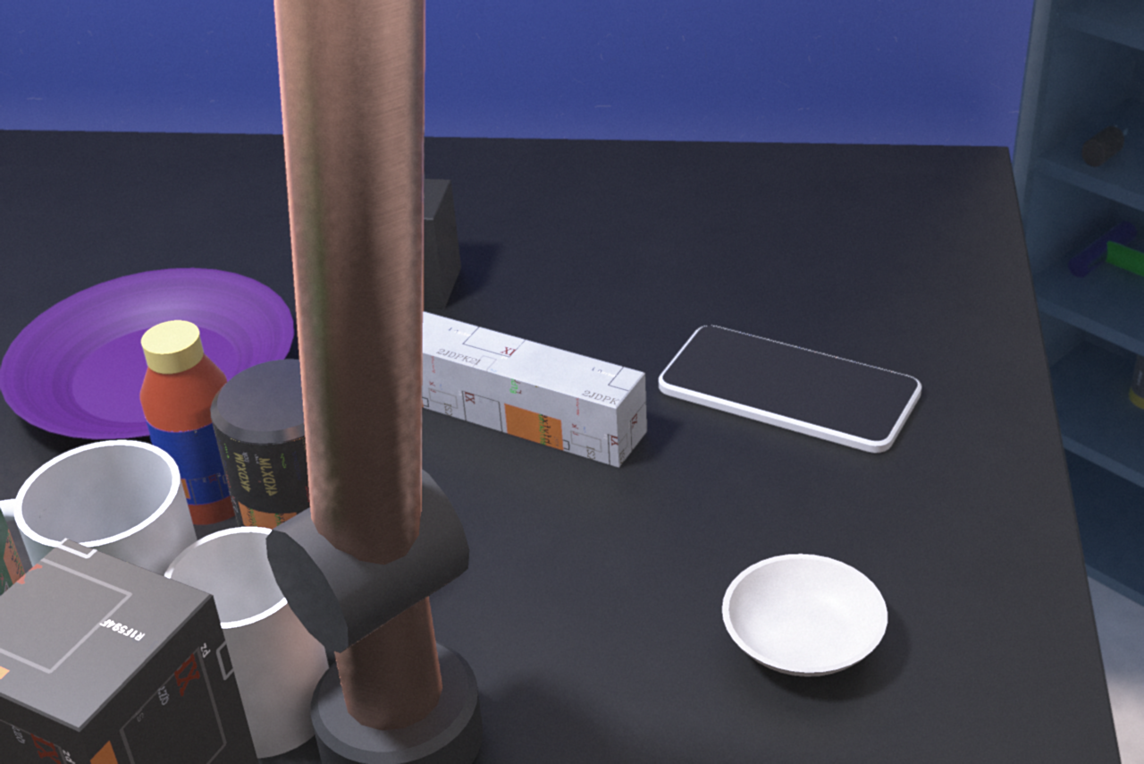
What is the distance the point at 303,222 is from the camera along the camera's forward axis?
1.681ft

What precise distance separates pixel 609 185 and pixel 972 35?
0.968ft

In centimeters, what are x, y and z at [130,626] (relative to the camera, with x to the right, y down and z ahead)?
(-14.7, 8.2, 51.6)

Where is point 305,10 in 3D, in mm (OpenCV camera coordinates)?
(-78, -108, 451)

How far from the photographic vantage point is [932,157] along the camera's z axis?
1.152 meters

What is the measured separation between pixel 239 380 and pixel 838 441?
344mm

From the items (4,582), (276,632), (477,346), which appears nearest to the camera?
(4,582)

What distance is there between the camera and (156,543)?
0.705 metres

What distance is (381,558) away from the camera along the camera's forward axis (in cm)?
63.0

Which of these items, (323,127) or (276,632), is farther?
(276,632)

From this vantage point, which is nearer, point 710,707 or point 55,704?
point 55,704

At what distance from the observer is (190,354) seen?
2.669 feet

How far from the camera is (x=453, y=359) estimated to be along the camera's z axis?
905 millimetres

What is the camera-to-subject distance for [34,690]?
0.495 m

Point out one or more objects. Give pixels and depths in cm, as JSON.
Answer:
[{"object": "box", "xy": [533, 390], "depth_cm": 88.5}, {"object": "bowl", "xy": [804, 615], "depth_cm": 78.1}]

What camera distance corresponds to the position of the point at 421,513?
25.40 inches

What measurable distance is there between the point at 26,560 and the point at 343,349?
393 mm

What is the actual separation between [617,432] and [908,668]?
213mm
